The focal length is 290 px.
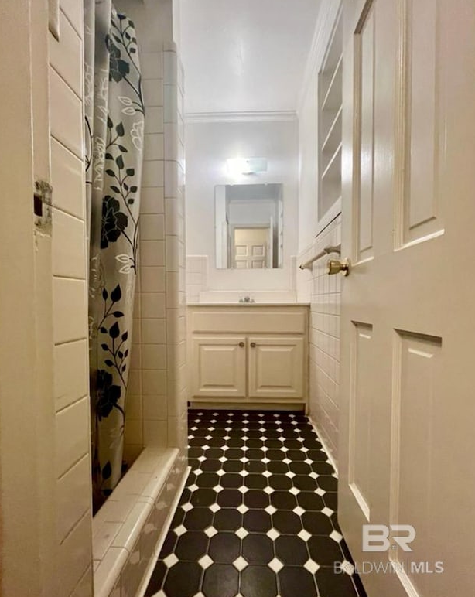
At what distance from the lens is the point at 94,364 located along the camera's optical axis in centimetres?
106

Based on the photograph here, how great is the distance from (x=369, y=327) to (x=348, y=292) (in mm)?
179

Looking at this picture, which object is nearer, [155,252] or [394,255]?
[394,255]

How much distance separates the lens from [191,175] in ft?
7.99

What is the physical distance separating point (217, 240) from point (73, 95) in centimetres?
195

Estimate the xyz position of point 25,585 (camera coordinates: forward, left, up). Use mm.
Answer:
(366, 266, -359)

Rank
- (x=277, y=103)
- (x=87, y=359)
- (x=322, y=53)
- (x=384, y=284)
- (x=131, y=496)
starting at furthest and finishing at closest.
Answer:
(x=277, y=103)
(x=322, y=53)
(x=131, y=496)
(x=384, y=284)
(x=87, y=359)

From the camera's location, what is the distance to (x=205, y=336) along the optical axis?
2.02 m

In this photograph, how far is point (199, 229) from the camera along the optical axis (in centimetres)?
246

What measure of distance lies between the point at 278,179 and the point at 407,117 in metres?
1.96

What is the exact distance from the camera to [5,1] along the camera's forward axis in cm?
32

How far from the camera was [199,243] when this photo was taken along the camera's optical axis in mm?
2463

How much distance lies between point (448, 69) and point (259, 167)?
2.07 meters

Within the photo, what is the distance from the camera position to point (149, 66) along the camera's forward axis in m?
1.17

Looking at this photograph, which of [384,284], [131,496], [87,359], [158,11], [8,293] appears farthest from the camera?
[158,11]

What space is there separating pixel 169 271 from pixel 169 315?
0.19 m

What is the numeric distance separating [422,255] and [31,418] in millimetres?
656

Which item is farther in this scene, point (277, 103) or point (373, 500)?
point (277, 103)

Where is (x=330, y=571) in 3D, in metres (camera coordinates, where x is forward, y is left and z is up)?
(0.87, -0.28, -0.81)

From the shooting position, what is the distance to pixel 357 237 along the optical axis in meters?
0.87

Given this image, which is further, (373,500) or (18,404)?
(373,500)

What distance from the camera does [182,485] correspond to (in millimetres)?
1242

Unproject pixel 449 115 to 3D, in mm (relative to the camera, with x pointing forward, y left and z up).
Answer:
(433, -322, 278)
